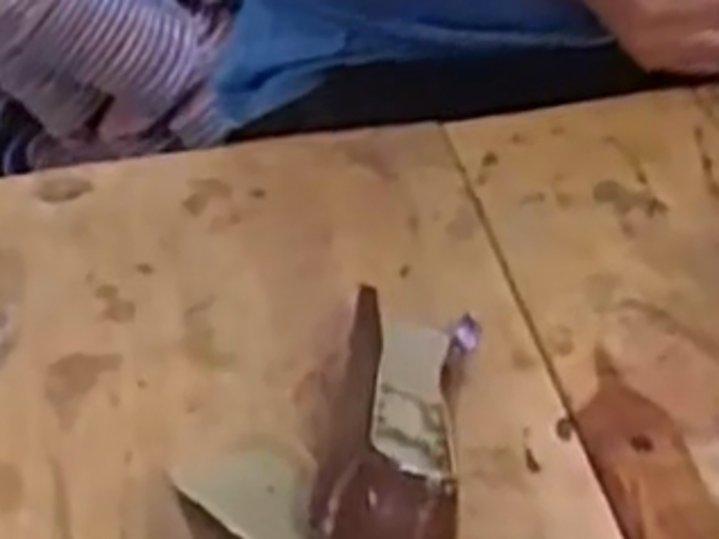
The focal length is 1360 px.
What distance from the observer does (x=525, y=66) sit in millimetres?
850

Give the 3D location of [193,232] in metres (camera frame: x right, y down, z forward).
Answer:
(-0.069, -0.016, 0.567)

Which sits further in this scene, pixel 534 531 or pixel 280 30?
pixel 280 30

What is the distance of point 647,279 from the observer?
0.55m

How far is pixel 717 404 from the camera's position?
49.7 cm

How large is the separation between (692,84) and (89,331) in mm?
328

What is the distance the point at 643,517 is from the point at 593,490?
0.70 inches

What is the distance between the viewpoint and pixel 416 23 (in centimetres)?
80.5

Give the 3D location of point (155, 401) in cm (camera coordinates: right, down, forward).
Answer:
(-7.3, 4.7, 48.9)

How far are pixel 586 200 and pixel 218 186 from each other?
0.16 meters

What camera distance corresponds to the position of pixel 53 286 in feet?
1.76

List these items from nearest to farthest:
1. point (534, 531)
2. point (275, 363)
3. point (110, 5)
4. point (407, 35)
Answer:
1. point (534, 531)
2. point (275, 363)
3. point (407, 35)
4. point (110, 5)

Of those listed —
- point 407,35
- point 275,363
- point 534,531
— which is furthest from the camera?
point 407,35

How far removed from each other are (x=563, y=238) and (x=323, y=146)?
0.396 ft

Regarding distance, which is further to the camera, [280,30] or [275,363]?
[280,30]

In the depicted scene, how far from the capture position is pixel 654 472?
0.47 metres

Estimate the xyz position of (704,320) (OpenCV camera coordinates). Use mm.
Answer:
(132, 19, 530)

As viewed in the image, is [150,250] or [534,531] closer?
[534,531]

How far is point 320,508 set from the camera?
0.43 meters

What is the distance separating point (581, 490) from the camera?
0.46 m

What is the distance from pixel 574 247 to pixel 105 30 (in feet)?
3.79

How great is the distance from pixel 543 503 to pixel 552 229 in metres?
0.16

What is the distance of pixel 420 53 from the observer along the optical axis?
835mm
